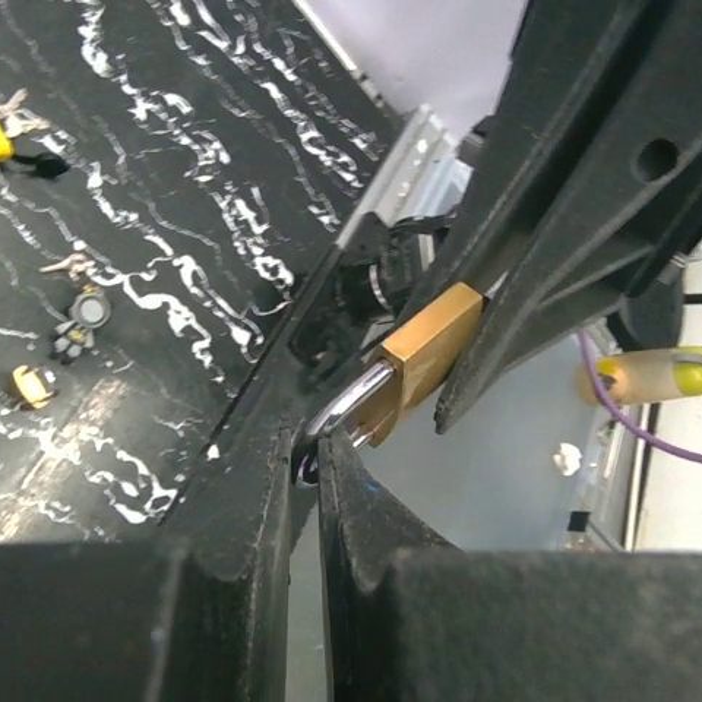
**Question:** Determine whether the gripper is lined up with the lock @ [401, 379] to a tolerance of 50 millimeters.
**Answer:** Yep.

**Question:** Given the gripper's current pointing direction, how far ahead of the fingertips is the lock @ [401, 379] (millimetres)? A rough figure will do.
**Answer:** Approximately 6 millimeters.

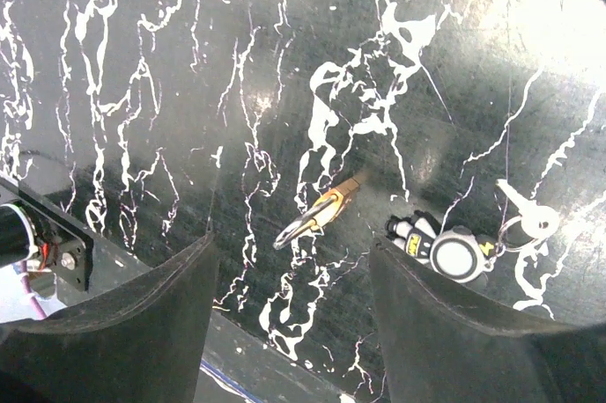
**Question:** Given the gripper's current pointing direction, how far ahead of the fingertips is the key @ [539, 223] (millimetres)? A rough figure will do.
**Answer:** Approximately 27 millimeters.

